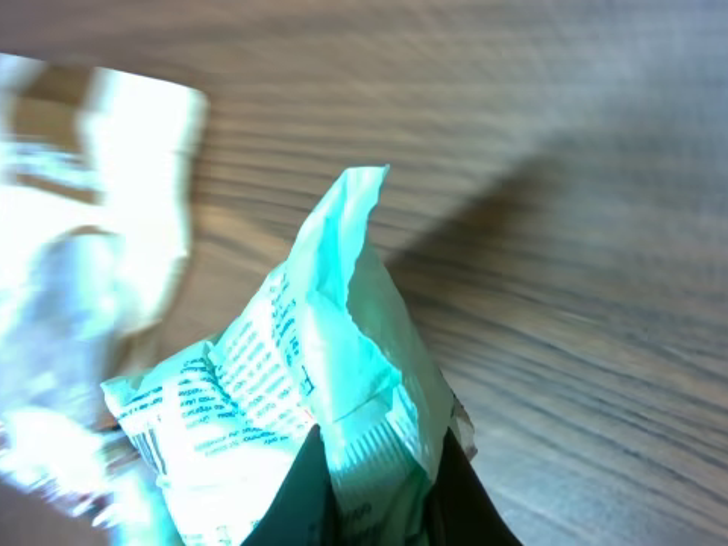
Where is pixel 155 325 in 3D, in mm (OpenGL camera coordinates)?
(-102, -26, -249)

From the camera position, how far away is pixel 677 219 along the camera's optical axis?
13.5 centimetres

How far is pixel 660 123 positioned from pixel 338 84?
10.8 cm

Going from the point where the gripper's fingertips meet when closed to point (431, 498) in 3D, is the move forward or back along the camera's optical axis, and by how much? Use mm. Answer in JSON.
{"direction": "back", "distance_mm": 30}

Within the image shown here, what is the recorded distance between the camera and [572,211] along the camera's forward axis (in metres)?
0.15

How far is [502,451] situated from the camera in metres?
0.17

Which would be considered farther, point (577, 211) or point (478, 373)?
point (478, 373)

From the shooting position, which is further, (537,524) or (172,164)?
(172,164)

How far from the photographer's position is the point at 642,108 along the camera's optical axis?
0.441 ft

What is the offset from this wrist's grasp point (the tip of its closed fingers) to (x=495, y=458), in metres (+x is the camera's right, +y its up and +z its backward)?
(0.040, -0.033, -0.079)

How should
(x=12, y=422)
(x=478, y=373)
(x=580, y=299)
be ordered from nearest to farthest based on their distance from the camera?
(x=580, y=299) < (x=478, y=373) < (x=12, y=422)

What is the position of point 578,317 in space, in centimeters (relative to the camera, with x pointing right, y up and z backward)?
(6.9, -1.4, -15.2)

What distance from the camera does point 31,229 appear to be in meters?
0.25

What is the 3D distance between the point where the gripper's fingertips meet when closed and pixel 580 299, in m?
0.09

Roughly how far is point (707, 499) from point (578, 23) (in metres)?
0.15

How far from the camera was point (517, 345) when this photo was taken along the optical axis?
16.3 cm

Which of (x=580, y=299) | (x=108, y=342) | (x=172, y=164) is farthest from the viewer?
(x=108, y=342)

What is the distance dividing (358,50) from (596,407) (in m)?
0.15

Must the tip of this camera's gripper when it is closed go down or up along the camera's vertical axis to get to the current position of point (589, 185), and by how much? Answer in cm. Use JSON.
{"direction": "up", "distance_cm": 6.1}

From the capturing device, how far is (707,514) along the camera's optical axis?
5.62 inches

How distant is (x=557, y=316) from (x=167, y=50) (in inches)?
7.63

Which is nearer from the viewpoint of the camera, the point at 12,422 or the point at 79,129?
the point at 79,129

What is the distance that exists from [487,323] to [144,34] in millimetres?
193

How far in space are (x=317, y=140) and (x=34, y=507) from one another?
32.7 cm

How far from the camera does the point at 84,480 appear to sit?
254mm

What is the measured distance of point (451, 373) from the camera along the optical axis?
0.18 metres

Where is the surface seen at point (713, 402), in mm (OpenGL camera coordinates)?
(104, -39, -137)
